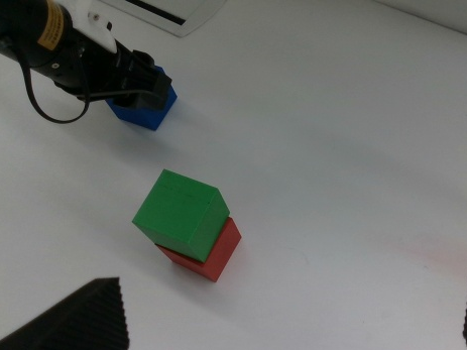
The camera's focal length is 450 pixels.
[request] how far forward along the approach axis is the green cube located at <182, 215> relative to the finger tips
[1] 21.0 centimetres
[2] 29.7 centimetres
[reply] 1
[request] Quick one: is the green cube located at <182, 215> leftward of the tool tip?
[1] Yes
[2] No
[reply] 1
